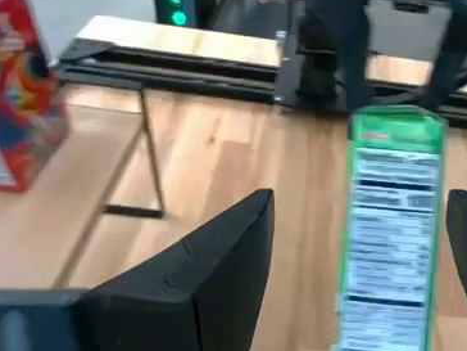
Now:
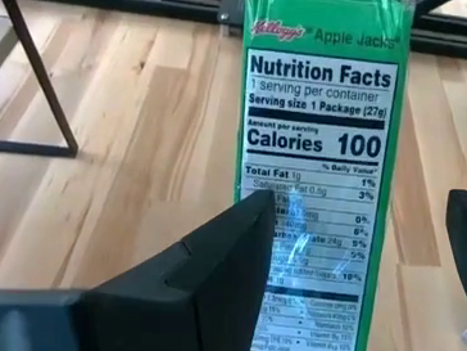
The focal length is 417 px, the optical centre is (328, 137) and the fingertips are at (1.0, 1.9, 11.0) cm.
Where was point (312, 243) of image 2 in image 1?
[391, 265]
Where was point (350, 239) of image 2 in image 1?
[416, 262]
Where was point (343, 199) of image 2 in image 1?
[411, 235]
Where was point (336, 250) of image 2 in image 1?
[407, 269]
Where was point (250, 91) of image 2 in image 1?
[359, 170]
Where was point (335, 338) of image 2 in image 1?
[410, 336]
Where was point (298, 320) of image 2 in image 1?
[386, 327]
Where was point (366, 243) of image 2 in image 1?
[425, 264]
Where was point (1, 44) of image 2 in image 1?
[135, 136]
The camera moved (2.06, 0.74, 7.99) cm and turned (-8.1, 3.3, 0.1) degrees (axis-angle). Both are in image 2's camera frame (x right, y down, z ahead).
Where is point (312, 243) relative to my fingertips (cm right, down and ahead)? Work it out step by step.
Same point in image 1: (391, 265)
Lens distortion: small
Without the rotation = (391, 265) rotated by (8.1, -3.3, -0.1) degrees = (365, 202)
Parallax in x = 365 - 312 = 53 px
Pixels from centre = 365 - 328 = 37 px
Depth = (focal length * move right - pixels from centre * move ahead) / parallax = (417 * 2.06 - 37 * 7.99) / 53 = (859.02 - 295.63) / 53 = 563.39 / 53 = 10.6 cm
Right of the camera = (x - centre x) * depth / focal length = (312 - 328) * 10.6 / 417 = -0.4 cm
Down from the camera = (y - centre y) * depth / focal length = (243 - 137) * 10.6 / 417 = 2.7 cm
From the fingertips = (right, down, depth) - fingertips = (-0.4, 2.7, 10.6) - (1.0, 1.9, 11.0) = (-1.4, 0.8, -0.4) cm
Would the fingertips close on that exact spot? yes
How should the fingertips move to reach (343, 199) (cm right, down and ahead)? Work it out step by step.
Same point in image 1: (411, 235)
Lens distortion: small
Without the rotation = (411, 235) rotated by (8.1, -3.3, -0.1) degrees = (385, 174)
Parallax in x = 385 - 343 = 42 px
Pixels from centre = 385 - 328 = 57 px
Depth = (focal length * move right - pixels from centre * move ahead) / parallax = (417 * 2.06 - 57 * 7.99) / 42 = (859.02 - 455.43) / 42 = 403.59 / 42 = 9.6 cm
Right of the camera = (x - centre x) * depth / focal length = (343 - 328) * 9.6 / 417 = 0.3 cm
Down from the camera = (y - centre y) * depth / focal length = (199 - 137) * 9.6 / 417 = 1.4 cm
From the fingertips = (right, down, depth) - fingertips = (0.3, 1.4, 9.6) - (1.0, 1.9, 11.0) = (-0.7, -0.5, -1.4) cm
Would the fingertips close on that exact spot? yes
